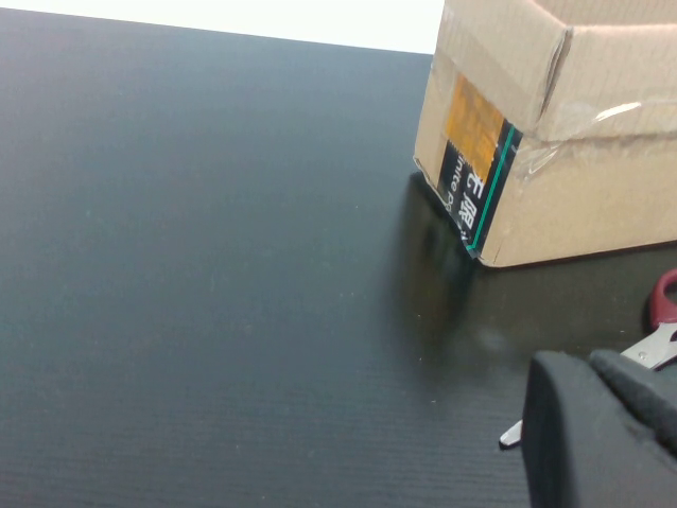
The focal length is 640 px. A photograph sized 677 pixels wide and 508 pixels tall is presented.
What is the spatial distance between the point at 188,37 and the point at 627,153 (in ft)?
1.213

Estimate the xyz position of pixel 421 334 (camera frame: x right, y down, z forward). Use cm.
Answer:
(3.9, 3.8, 30.4)

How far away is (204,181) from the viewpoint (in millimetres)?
380

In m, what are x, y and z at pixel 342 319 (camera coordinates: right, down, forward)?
(0.002, 0.031, 0.305)

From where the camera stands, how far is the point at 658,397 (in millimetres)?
92

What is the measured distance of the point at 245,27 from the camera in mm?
561

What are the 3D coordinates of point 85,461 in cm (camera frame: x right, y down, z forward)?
(-9.2, 7.6, 23.4)

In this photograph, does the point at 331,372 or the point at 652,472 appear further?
the point at 331,372

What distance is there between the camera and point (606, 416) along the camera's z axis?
0.282 ft

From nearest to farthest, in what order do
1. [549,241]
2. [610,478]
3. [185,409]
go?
[610,478] < [185,409] < [549,241]

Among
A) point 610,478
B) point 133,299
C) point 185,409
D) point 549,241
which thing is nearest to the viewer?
point 610,478

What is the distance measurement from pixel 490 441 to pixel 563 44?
0.530 feet

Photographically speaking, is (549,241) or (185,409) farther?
(549,241)

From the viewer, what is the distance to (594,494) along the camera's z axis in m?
0.066

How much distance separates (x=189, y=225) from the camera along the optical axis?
1.137 feet

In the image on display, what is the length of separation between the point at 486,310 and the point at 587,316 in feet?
0.171

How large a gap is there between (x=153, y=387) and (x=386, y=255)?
14.3 cm

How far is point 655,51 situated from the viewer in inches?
10.65

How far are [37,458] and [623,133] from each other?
279 millimetres

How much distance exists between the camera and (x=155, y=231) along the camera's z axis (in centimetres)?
33.9

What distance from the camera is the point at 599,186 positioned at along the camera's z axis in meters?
0.322

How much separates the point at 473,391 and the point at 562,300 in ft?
0.286

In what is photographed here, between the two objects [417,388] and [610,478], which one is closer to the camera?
[610,478]
